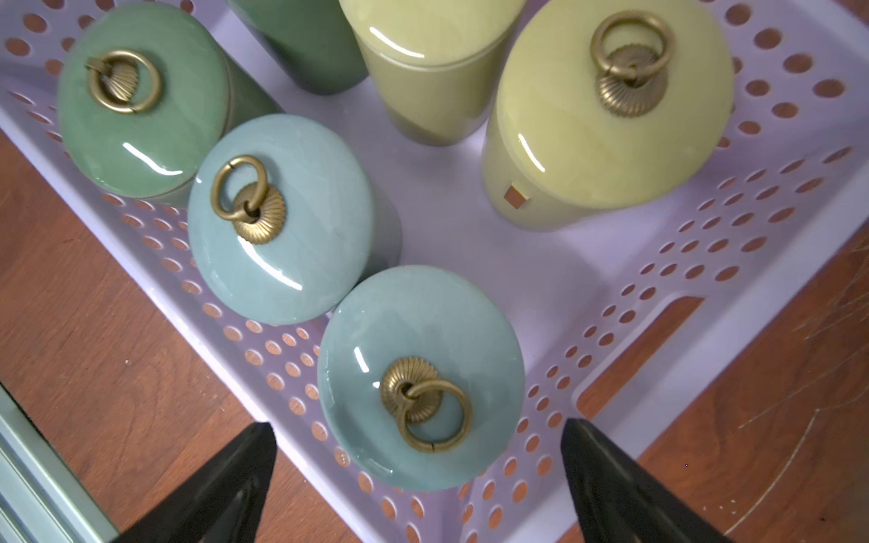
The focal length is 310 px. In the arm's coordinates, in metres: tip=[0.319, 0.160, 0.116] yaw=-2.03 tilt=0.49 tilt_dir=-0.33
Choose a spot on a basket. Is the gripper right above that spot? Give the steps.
Basket: at (731, 242)
Spot straight below the gripper: (426, 431)
Offset right in the picture ≈ 0.134 m
Offset up in the picture ≈ 0.063 m
Picture right, in the arm's axes = (cos(yaw), sin(yaw)) = (cos(-2.03), sin(-2.03)) = (-0.443, -0.896)
Picture up, in the arm's axes = (-sin(yaw), cos(yaw)) = (0.896, -0.443)
Move = offset right · picture right + offset up · picture up = 0.134 · (-0.443, -0.896) + 0.063 · (0.896, -0.443) = (-0.003, -0.148) m
Goal = tip + move = (0.319, 0.160) + (-0.003, -0.148) = (0.316, 0.012) m
Length of the move = √((-0.003)² + (-0.148)²) = 0.148 m
Lined up (within 0.02 m)? 0.148 ≥ 0.02, so no
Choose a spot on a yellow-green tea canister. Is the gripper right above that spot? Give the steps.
Yellow-green tea canister: at (432, 46)
Spot straight below the gripper: (426, 431)
Offset right in the picture ≈ 0.001 m
Offset up in the picture ≈ 0.129 m
Picture right, in the arm's axes = (cos(yaw), sin(yaw)) = (cos(-2.03), sin(-2.03)) = (-0.443, -0.896)
Picture up, in the arm's axes = (-sin(yaw), cos(yaw)) = (0.896, -0.443)
Move = offset right · picture right + offset up · picture up = 0.001 · (-0.443, -0.896) + 0.129 · (0.896, -0.443) = (0.115, -0.058) m
Goal = tip + move = (0.319, 0.160) + (0.115, -0.058) = (0.434, 0.102) m
Length of the move = √(0.115² + (-0.058)²) = 0.129 m
Lined up (within 0.02 m)? 0.129 ≥ 0.02, so no
